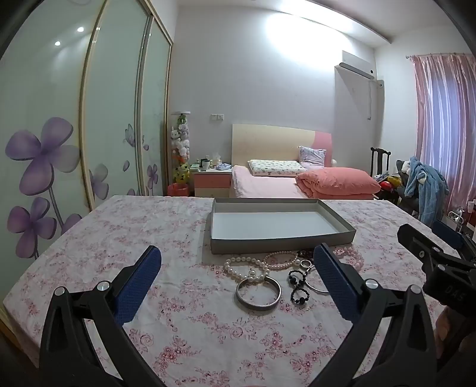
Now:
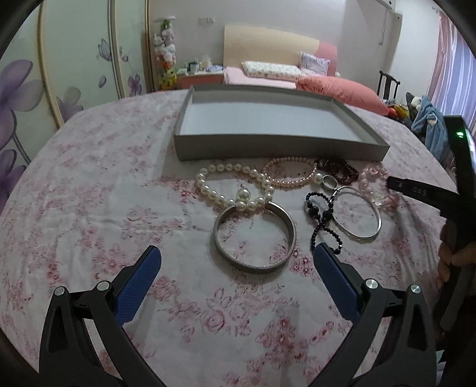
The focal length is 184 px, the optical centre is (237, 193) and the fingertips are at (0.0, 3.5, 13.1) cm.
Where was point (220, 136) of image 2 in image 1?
[238, 241]
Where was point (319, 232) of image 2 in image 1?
[296, 291]
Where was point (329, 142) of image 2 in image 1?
[308, 238]
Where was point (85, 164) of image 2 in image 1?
[139, 245]
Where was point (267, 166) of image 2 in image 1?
[266, 258]
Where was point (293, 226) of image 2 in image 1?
[280, 289]
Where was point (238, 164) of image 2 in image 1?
[248, 257]
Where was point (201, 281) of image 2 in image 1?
[229, 315]
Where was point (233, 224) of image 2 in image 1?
[246, 288]
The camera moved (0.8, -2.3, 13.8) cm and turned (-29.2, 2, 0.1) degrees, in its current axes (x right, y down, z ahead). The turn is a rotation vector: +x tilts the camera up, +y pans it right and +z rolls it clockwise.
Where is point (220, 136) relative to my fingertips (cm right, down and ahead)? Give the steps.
Same point in image 1: (238, 241)
Lens distortion: too large to triangulate
Depth ≈ 18.4 cm
Right of the camera ≈ -1.8 cm
Down from the camera ≈ -5.9 cm
From the fingertips = (right, down, depth) - fingertips = (-1.8, -5.9, 18.4) - (0.0, 3.5, 13.1) = (-1.8, -9.4, 5.3) cm
Would the fingertips close on that exact spot? no
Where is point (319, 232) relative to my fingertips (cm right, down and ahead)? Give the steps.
Same point in image 1: (296, 291)
Lens distortion: too large to triangulate
Depth ≈ 15.2 cm
Right of the camera ≈ 7.4 cm
Down from the camera ≈ 3.5 cm
From the fingertips = (right, down, depth) - fingertips = (7.4, 3.5, 15.2) - (0.0, 3.5, 13.1) = (7.4, 0.0, 2.1) cm
Would the fingertips close on that exact spot? no
